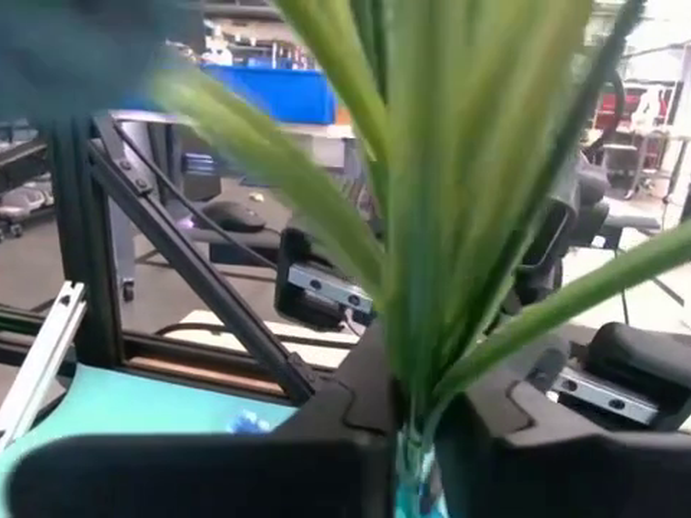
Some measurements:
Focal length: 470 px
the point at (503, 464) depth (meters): 0.063
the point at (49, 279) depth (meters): 2.651
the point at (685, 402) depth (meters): 0.177
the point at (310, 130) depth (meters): 1.860
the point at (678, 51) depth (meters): 3.172
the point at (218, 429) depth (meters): 0.388
